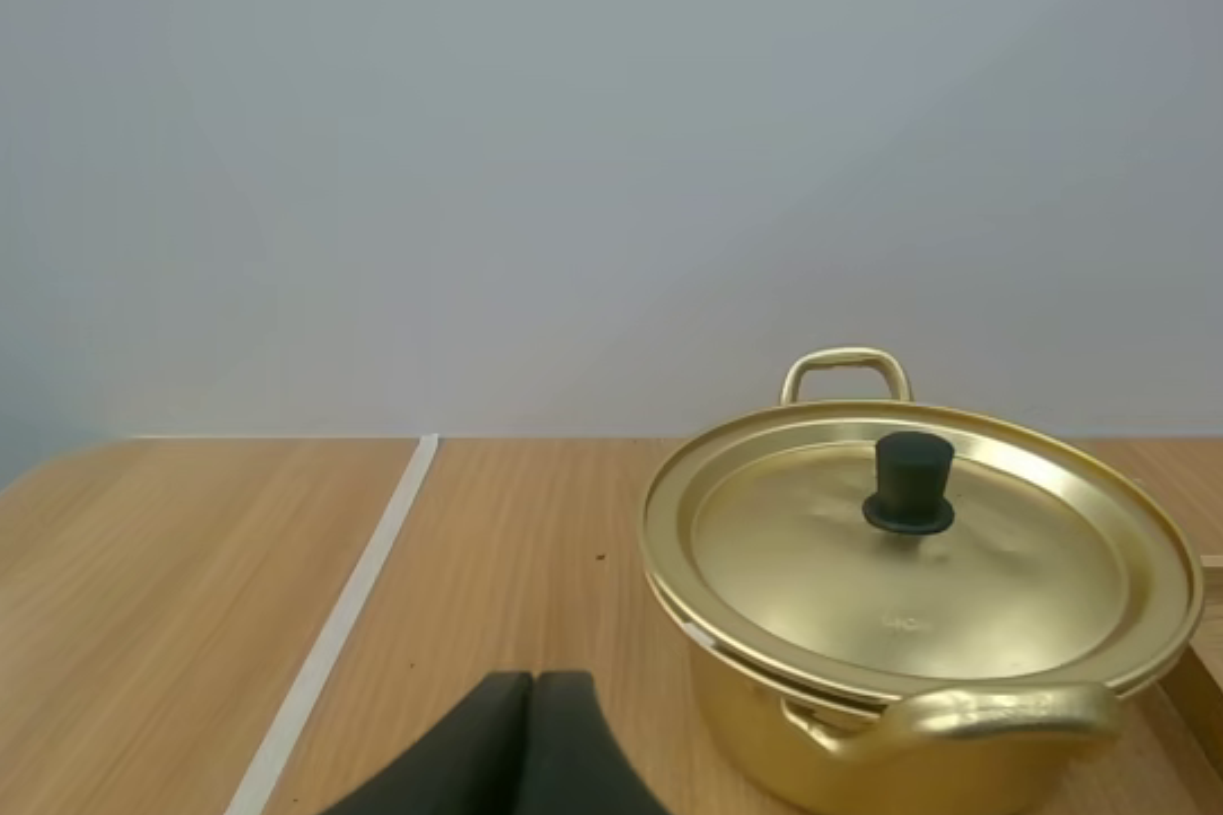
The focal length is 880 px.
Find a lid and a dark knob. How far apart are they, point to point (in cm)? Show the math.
Lid: pixel (885, 549), depth ≈ 26.5 cm
Dark knob: pixel (914, 459), depth ≈ 26.3 cm
Difference across the image ≈ 2.8 cm
Depth difference = 26.5 - 26.3 = 0.2 cm
Total distance = sqrt(difference across the image^2 + depth difference^2) = sqrt(2.8^2 + 0.2^2) = 2.8 cm
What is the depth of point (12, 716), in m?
0.317
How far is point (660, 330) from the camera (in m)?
0.460
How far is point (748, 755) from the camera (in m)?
0.273
